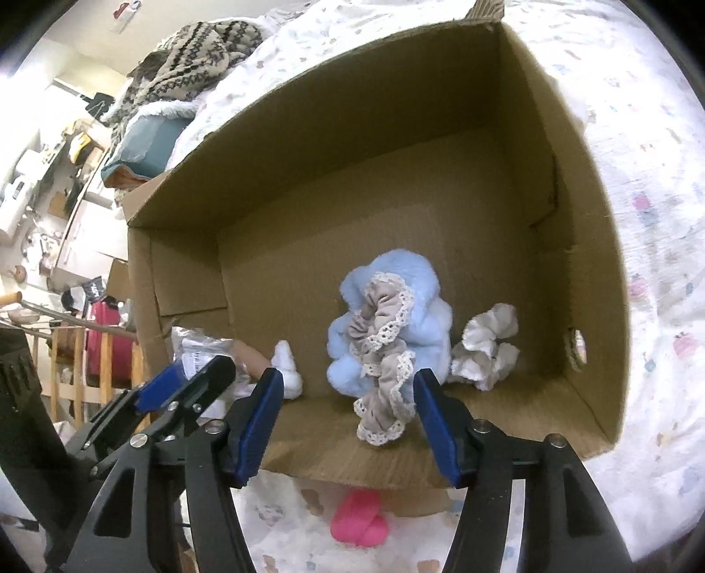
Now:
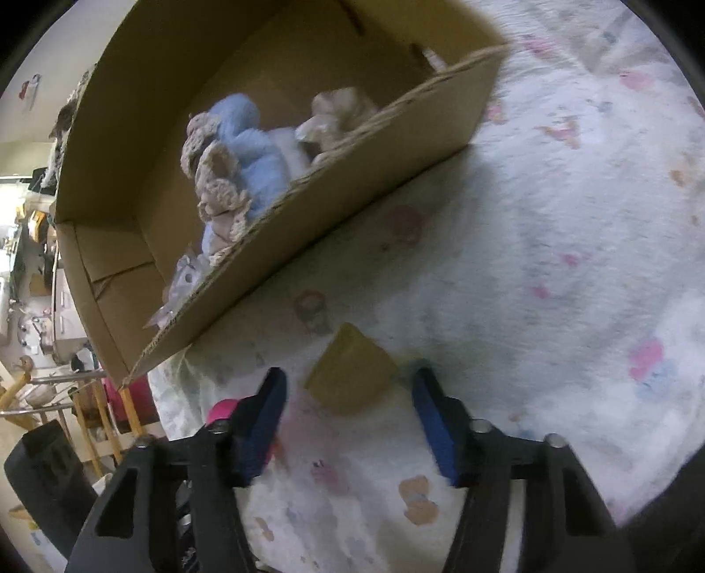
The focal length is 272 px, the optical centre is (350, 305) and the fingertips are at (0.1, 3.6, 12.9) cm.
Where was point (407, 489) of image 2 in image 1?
[422, 567]
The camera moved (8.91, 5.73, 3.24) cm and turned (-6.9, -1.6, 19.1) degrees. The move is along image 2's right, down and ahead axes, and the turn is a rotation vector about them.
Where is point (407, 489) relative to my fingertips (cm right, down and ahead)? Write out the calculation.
In image 1: (422, 567)
Lens distortion: too large to triangulate
Depth ≈ 11.3 cm
Right of the camera ≈ 2.9 cm
Down from the camera ≈ 9.3 cm
Offset = (right, down, depth) - fingertips = (2.9, 9.3, 11.3) - (0.1, 3.6, 12.9) = (2.8, 5.7, -1.6) cm
Between the fingers? no
